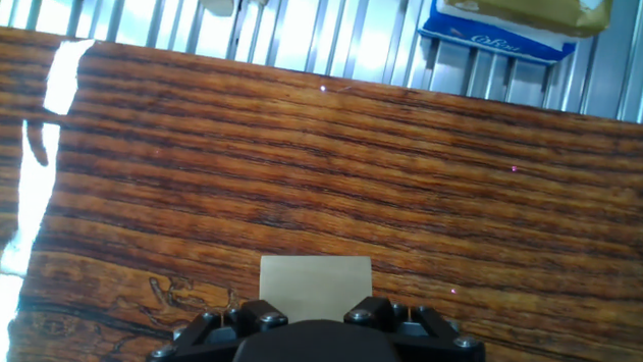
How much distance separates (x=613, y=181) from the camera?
0.47 meters

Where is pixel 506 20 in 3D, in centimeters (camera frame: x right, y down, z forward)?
(16.4, -14.1, 40.6)

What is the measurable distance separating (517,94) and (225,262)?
34.1 cm

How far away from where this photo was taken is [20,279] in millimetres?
456

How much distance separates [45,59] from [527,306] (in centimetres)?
54.1

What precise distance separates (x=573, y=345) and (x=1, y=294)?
0.57 metres

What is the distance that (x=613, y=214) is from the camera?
1.542 feet

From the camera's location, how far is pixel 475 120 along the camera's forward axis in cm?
46.8

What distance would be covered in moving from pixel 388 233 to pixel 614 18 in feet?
1.06

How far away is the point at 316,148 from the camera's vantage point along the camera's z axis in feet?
1.52

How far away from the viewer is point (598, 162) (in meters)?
0.47

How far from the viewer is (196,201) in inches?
18.15

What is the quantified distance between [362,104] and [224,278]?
223 millimetres

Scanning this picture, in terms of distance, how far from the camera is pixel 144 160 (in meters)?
0.46

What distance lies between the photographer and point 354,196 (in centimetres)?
46.5

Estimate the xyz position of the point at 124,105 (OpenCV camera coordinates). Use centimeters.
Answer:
(-19.6, -7.5, 46.0)

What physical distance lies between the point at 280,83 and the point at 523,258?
0.30 metres

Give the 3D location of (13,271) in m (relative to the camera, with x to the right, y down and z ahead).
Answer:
(-0.302, 0.089, 0.456)
